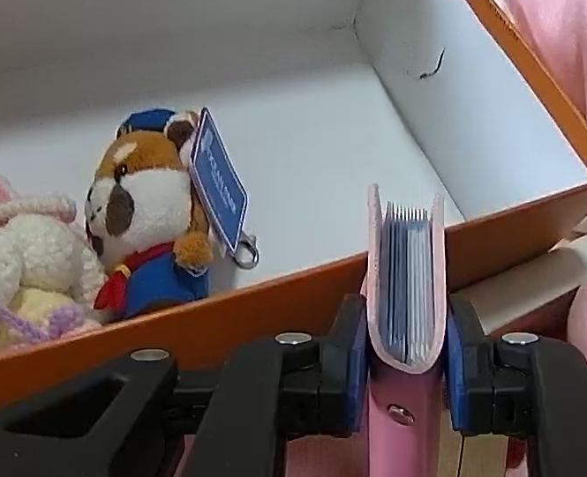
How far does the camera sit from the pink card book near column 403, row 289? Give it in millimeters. Approximately 148 mm.
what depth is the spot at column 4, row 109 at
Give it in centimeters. Approximately 34.0 cm.
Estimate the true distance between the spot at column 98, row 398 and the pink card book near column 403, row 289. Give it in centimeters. Approximately 7.8 cm.
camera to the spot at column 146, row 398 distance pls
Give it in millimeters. Approximately 91 mm.
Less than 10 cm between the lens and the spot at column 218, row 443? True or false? True.
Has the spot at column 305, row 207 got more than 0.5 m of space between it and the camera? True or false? False.
